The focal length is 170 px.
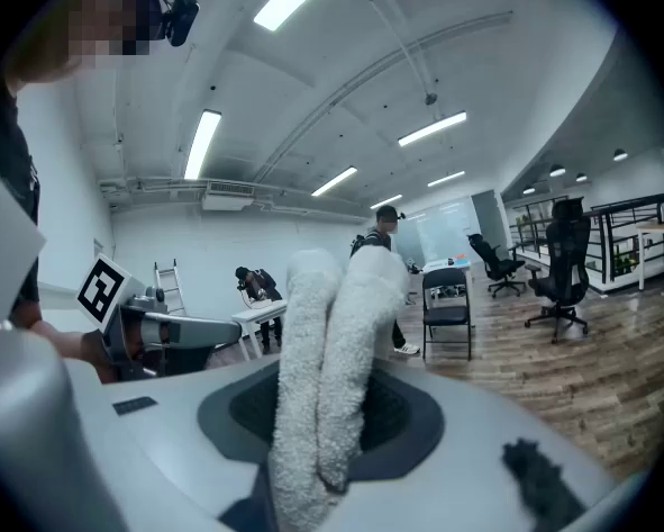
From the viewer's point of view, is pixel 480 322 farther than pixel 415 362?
Yes

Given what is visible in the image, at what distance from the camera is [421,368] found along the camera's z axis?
1.286 metres

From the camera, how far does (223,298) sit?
3.033m

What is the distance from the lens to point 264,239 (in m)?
3.983

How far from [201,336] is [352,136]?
4163 mm

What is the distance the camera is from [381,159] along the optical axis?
421.9 cm

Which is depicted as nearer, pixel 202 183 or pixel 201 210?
pixel 202 183

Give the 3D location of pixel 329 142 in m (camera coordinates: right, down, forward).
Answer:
(-0.031, -2.627, 3.151)

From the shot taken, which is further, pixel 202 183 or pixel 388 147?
pixel 388 147

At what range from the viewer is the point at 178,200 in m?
2.537

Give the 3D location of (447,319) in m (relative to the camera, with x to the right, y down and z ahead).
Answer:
(0.997, 0.453, 1.253)

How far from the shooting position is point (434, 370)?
119.4 cm

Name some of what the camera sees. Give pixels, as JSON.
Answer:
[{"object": "cloth", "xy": [325, 363]}]

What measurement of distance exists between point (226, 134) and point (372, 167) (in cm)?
391.9

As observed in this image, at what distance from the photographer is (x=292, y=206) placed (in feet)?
14.375

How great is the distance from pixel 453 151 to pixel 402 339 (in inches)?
228.75

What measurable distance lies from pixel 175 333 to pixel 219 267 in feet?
12.096

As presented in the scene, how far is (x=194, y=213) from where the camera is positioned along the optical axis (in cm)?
285.0
